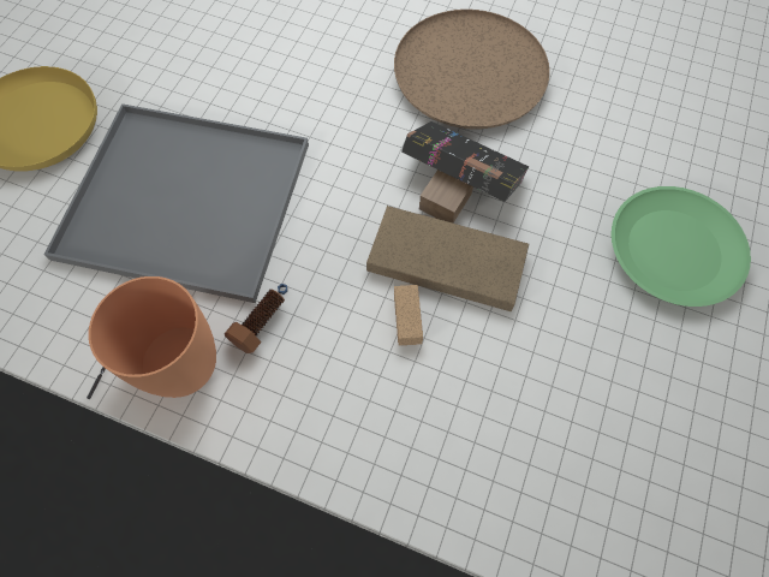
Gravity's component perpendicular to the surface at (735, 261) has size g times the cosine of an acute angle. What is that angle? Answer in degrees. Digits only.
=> 33
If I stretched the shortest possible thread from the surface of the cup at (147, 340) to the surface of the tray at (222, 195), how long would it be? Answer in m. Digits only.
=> 0.037
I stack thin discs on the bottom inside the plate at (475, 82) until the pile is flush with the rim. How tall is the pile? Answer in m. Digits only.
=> 0.016
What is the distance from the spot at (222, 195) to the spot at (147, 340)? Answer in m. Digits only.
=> 0.182
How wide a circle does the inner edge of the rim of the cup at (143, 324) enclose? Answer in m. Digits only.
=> 0.086
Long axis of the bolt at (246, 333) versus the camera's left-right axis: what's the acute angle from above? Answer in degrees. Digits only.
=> 57
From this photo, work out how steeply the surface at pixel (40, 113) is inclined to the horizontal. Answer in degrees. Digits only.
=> 0
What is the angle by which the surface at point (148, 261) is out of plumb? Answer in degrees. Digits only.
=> 90
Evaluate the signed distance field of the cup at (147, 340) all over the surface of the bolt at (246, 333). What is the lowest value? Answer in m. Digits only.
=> 0.011
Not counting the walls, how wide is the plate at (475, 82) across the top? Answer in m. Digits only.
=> 0.187
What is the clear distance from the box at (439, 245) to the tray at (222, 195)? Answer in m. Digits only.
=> 0.103
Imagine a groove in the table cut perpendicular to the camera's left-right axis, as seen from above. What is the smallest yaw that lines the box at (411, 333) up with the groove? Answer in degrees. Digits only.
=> 5
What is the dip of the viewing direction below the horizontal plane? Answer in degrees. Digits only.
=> 65
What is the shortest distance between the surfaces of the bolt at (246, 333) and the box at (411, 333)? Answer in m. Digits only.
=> 0.110
